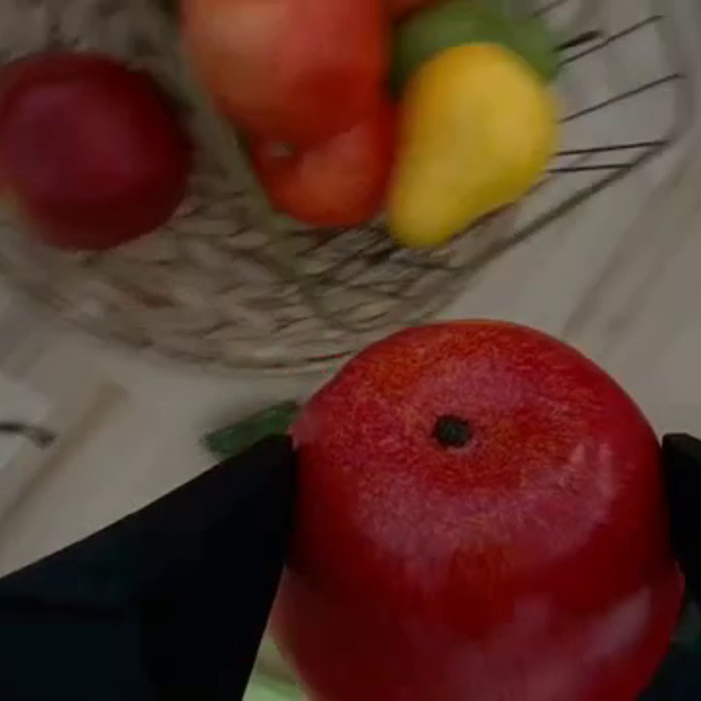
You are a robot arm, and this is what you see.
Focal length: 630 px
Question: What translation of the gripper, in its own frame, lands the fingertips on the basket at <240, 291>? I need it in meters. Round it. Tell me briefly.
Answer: Go 0.11 m left, 0.03 m down and 0.23 m forward.

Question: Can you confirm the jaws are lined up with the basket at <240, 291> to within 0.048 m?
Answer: No

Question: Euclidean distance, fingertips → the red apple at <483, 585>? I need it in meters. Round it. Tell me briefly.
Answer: 0.02 m.

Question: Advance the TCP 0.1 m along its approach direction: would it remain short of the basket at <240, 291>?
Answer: Yes

